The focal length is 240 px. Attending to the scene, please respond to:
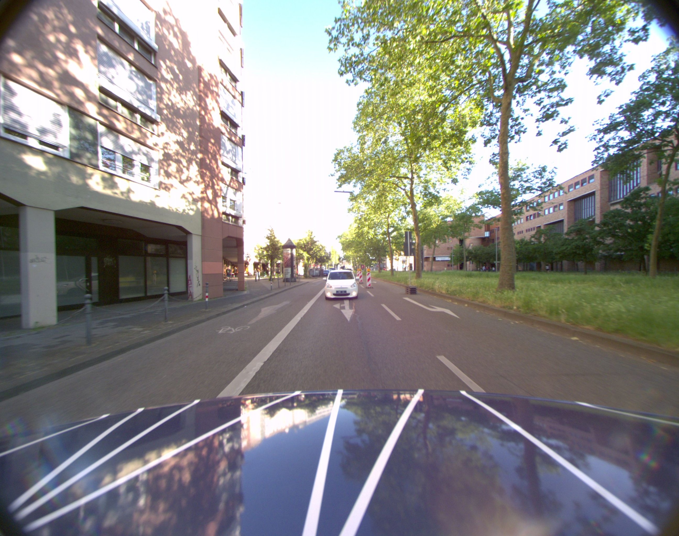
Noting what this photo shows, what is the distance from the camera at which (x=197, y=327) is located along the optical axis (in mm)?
7163

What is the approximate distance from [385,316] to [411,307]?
223 centimetres

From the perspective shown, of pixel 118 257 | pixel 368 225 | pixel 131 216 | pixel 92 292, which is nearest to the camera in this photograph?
pixel 131 216

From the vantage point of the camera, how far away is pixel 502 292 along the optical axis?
9125 mm

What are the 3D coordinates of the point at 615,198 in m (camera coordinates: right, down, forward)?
(49.97, -13.17, 43.37)

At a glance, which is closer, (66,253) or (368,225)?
(66,253)

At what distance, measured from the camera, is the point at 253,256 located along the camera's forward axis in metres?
56.9

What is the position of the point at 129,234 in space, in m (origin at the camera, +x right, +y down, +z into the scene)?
(-9.61, -1.63, 10.82)

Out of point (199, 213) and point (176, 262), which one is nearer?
point (199, 213)

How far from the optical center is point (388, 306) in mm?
10665

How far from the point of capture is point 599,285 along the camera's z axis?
14899mm

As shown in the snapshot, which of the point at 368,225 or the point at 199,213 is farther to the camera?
the point at 368,225

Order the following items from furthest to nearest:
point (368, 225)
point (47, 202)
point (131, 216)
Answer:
point (368, 225), point (131, 216), point (47, 202)

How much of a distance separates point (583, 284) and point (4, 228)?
90.6ft

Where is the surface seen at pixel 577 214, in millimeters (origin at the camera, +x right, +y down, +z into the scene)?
(52532, -12551, 52963)

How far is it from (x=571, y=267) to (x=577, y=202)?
14389 millimetres

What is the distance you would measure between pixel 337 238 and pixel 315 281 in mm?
41125

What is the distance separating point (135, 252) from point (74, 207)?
1194 cm

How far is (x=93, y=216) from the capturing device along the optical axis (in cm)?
768

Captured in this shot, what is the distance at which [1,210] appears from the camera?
5.94m

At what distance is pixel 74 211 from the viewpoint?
6853 millimetres

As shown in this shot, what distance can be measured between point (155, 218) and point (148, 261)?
3.75 meters

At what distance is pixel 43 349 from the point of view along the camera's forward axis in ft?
16.5
